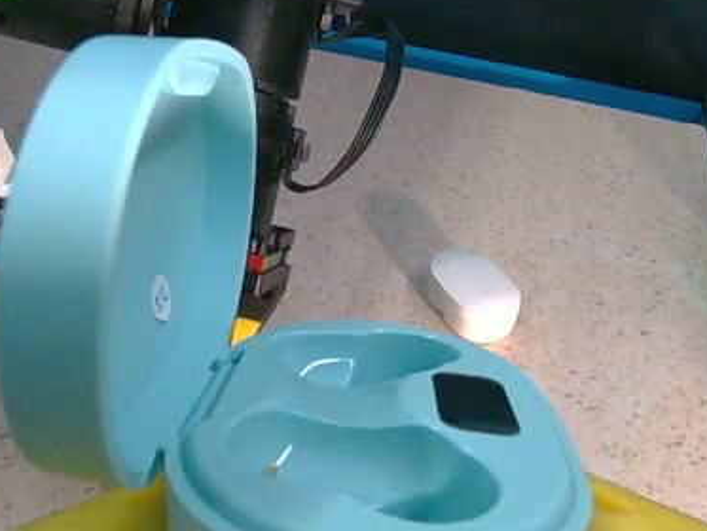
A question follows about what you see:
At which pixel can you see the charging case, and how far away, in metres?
(387, 482), 0.074 metres

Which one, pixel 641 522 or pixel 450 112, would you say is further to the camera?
pixel 450 112

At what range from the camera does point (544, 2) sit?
69.3cm

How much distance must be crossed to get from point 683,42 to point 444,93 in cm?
23.4

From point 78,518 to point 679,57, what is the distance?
2.390 ft

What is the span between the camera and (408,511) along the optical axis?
73 mm

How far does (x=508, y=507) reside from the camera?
6.5cm

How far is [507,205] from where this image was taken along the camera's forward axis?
0.52m

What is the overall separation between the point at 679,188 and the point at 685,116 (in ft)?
0.56

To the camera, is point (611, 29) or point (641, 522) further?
point (611, 29)

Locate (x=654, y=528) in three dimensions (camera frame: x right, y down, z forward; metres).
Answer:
(0.031, 0.027, 0.075)

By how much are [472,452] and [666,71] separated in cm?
71.5

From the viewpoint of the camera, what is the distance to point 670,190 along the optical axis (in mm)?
548

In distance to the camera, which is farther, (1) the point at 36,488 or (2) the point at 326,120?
(2) the point at 326,120

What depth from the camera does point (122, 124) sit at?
62 mm

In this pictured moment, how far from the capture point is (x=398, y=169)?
543mm

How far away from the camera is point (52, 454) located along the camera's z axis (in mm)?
68

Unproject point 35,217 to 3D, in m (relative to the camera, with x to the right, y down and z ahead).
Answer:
(-0.026, -0.004, 0.060)
